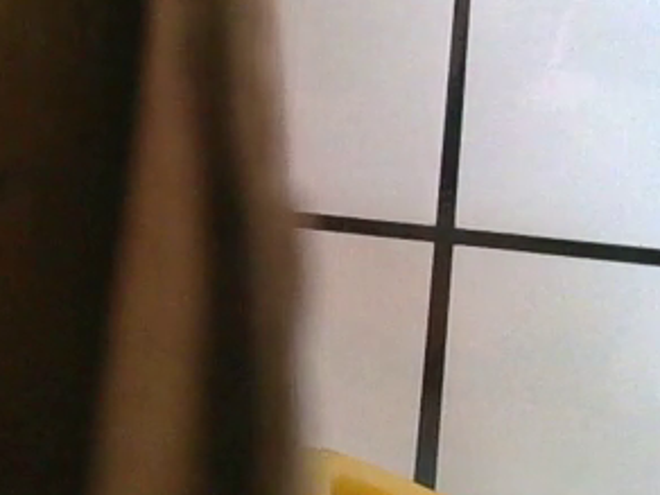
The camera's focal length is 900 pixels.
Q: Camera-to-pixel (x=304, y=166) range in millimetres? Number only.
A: 203
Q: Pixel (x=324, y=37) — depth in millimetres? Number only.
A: 221
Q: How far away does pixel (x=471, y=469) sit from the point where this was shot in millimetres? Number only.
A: 170
